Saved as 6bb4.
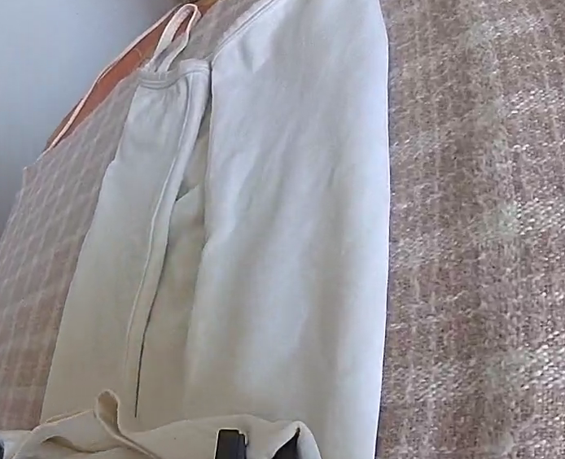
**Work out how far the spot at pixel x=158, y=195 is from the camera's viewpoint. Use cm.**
24.5

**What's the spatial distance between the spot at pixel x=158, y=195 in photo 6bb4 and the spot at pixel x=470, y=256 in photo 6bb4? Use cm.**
16.3

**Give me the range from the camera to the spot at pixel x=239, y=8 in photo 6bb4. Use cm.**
33.4

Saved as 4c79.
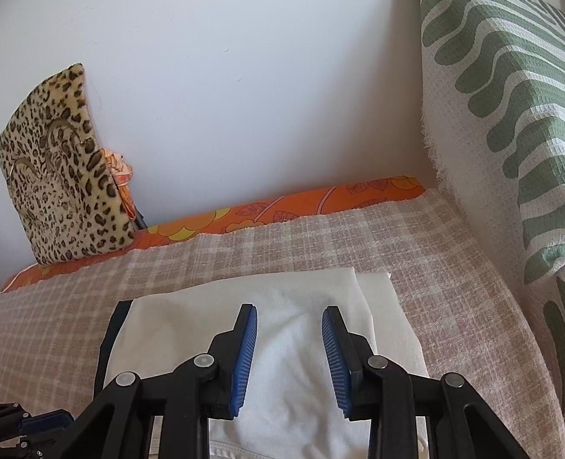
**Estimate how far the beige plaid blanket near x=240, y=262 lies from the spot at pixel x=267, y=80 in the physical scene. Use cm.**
27.6

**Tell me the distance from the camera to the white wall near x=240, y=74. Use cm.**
35.3

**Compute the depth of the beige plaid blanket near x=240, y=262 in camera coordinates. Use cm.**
30.5

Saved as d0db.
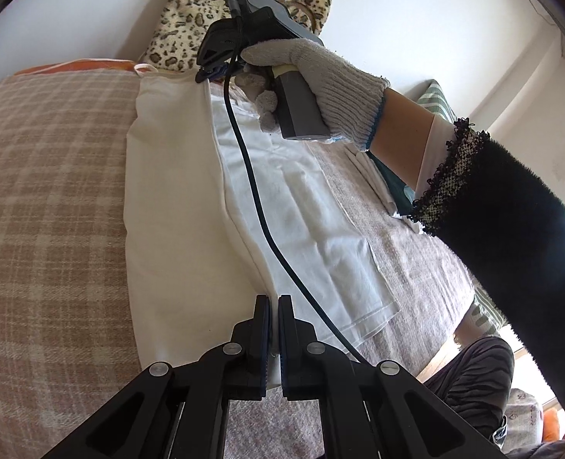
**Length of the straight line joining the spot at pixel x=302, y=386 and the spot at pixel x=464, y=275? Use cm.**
74.3

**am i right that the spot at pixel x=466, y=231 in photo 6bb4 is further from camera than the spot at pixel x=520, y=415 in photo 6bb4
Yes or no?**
Yes.

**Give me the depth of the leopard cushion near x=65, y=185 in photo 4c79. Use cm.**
35.4

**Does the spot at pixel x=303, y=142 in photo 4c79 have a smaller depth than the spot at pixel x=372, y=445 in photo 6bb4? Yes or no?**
No.

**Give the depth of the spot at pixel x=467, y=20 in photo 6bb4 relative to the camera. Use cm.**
17.2

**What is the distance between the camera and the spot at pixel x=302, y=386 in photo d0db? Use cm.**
6.1

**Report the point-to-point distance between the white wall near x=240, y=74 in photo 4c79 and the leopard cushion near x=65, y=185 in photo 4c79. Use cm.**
36.2

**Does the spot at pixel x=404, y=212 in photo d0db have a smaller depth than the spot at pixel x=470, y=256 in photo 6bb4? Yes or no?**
No.

